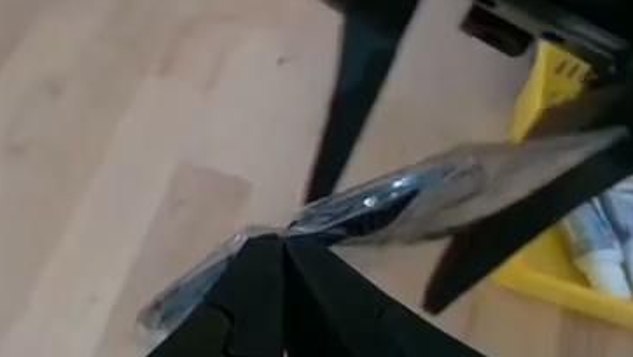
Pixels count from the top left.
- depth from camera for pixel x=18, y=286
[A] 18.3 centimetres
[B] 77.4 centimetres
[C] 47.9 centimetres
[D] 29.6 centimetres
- D
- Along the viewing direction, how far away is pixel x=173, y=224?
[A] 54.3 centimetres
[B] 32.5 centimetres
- B
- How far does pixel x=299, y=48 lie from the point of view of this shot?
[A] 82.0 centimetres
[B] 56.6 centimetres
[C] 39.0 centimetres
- C
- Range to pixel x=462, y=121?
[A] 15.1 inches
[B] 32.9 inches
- A
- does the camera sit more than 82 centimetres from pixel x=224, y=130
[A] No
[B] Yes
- A
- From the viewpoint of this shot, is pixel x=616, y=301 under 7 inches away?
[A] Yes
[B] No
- B
